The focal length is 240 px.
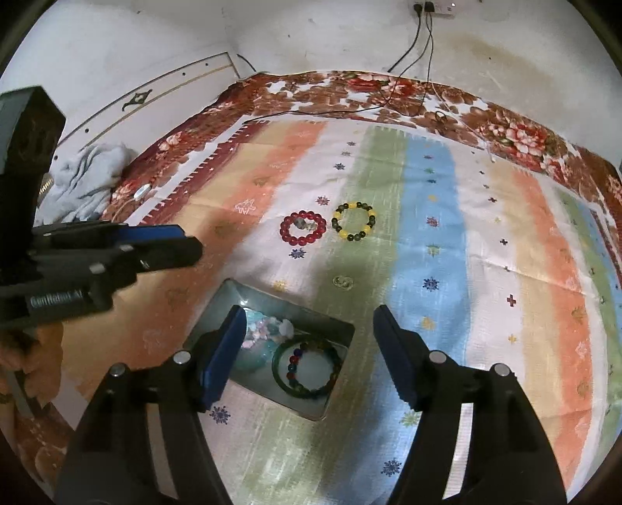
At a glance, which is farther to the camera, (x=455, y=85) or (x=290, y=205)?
(x=455, y=85)

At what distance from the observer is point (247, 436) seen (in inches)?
7.28

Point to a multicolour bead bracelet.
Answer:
(292, 361)

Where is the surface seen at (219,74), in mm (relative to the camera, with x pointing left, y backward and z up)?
(442, -856, 856)

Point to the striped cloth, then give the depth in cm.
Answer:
(486, 241), 31.9 cm

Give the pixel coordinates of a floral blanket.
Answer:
[517, 136]

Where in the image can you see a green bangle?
(307,390)

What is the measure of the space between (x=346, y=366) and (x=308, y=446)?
0.319ft

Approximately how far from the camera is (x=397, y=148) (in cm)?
50.8

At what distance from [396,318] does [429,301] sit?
0.05 meters

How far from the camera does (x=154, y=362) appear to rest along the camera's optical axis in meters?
0.23

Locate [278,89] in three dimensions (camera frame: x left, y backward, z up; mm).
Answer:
(129, -798, 654)

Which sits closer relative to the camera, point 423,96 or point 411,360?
point 411,360

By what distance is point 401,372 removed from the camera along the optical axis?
0.08m

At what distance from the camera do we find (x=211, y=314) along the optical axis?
222 millimetres

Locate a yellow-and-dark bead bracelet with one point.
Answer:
(353,220)

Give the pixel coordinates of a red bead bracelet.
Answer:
(302, 228)

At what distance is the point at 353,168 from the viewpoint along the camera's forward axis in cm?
46.2

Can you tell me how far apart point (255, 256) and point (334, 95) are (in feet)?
2.34

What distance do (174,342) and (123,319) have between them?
114 mm

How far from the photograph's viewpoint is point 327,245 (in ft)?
1.12

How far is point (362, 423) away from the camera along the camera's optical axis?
189 millimetres

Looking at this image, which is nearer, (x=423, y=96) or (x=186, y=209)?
(x=186, y=209)
